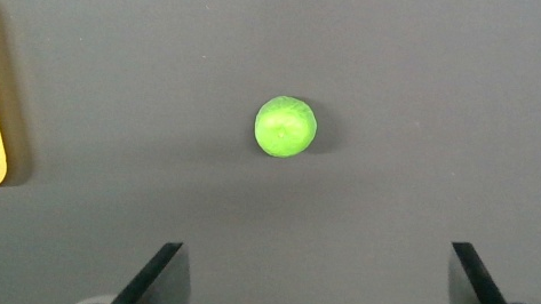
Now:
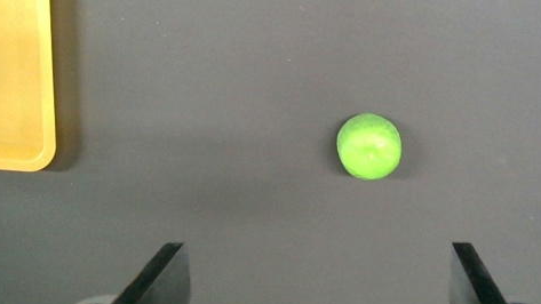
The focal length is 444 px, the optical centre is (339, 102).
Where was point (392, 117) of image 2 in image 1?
[305, 96]
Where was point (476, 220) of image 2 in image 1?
[401, 183]
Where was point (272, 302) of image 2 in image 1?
[228, 281]
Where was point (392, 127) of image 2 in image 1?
[304, 106]
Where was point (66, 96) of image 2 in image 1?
[10, 116]
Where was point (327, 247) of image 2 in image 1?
[269, 225]
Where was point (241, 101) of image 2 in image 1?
[168, 100]
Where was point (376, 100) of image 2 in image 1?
[290, 83]
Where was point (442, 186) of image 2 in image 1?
[364, 156]
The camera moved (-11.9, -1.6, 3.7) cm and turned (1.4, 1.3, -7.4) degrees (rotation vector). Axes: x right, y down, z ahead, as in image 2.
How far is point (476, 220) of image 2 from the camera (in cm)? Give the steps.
Same point in image 1: (401, 183)
Lens distortion: small
With the camera's turn undone = (401, 183) rotated by (-1.4, -1.3, 7.4) degrees = (379, 201)
Parallax in x = 379 − 476 = -97 px
Pixels from centre = 379 − 339 = 40 px
Depth = (focal length × move right − pixels from centre × move ahead) / parallax = (444 × (-11.9) − 40 × 3.7) / (-97) = (-5283.6 − 148) / (-97) = -5431.6 / (-97) = 56.0 cm
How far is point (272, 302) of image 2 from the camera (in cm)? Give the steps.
Same point in image 1: (228, 281)
Lens distortion: small
With the camera's turn undone = (228, 281) rotated by (-1.4, -1.3, 7.4) degrees = (193, 278)
Parallax in x = 193 − 272 = -79 px
Pixels from centre = 193 − 339 = -146 px
Depth = (focal length × move right − pixels from centre × move ahead) / parallax = (444 × (-11.9) − (-146) × 3.7) / (-79) = (-5283.6 − (-540.2)) / (-79) = -4743.4 / (-79) = 60.0 cm
